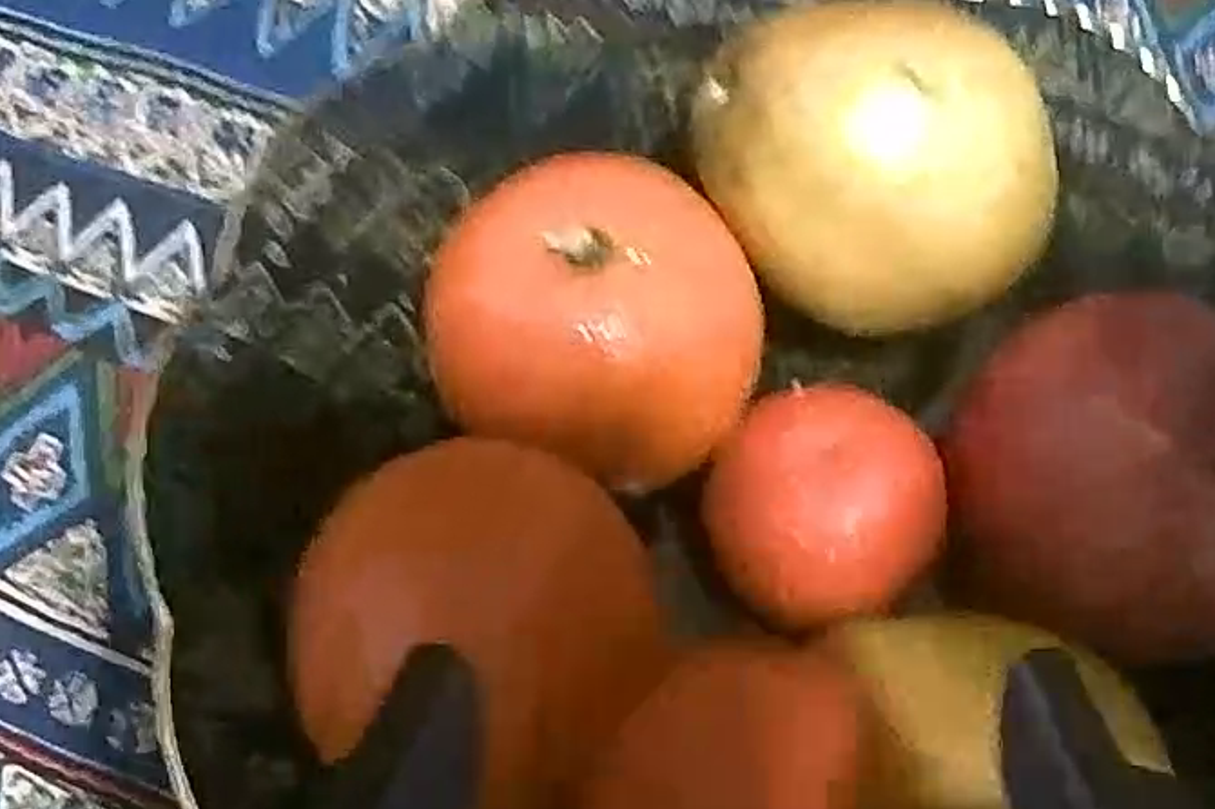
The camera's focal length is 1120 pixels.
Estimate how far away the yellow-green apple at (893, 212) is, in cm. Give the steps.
Actual size ≈ 6.4 cm
Opposite edges: (823, 2), (932, 327)
Apparent size = √((932 - 823)² + (327 - 2)²) = 343 px
Distance from the camera = focal length × actual size / apparent size = 1120 × 6.4 / 343 = 20.9 cm
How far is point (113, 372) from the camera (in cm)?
21.2
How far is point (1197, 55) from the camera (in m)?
0.293
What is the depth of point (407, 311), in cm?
22.0
